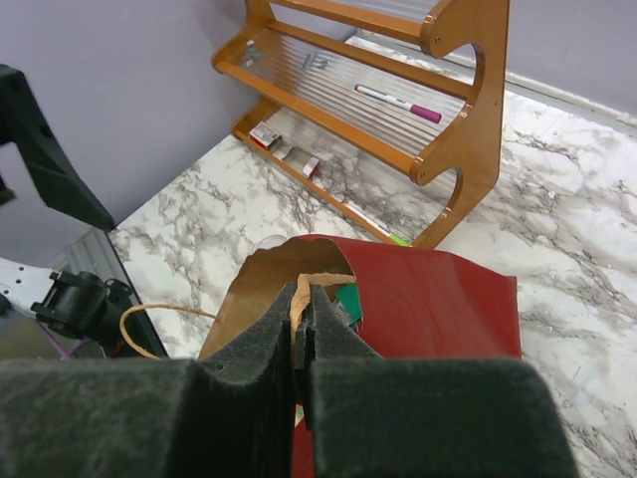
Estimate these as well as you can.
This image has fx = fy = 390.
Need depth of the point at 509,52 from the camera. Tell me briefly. Measured from the camera, the point at 509,52 is 25.9 in away.
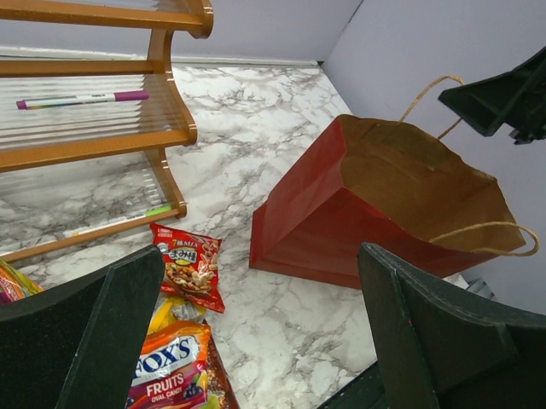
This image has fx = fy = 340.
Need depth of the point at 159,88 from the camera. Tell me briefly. Measured from the camera, the point at 159,88 is 17.4 in away.
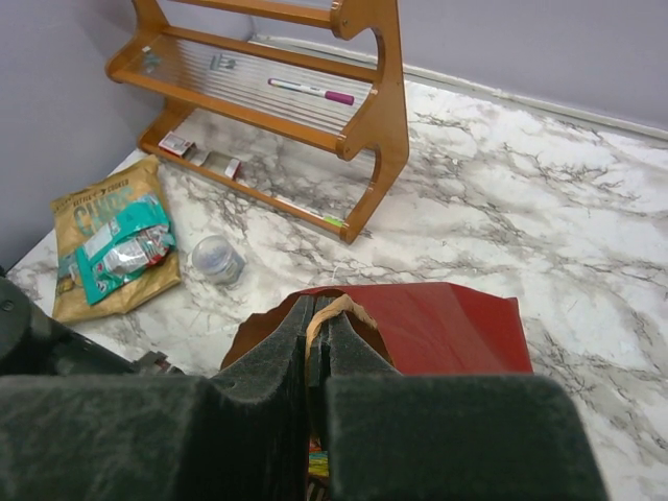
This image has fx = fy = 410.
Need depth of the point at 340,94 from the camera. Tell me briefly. Measured from the camera, the point at 340,94 is 20.9 in away.
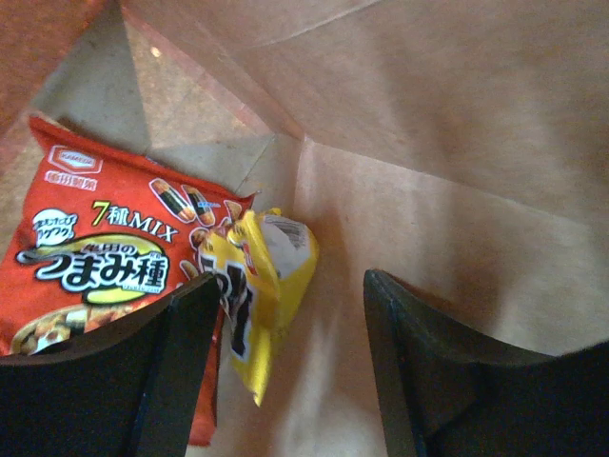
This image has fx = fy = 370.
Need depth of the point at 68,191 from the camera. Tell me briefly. Measured from the camera, the point at 68,191 is 6.7 in away.
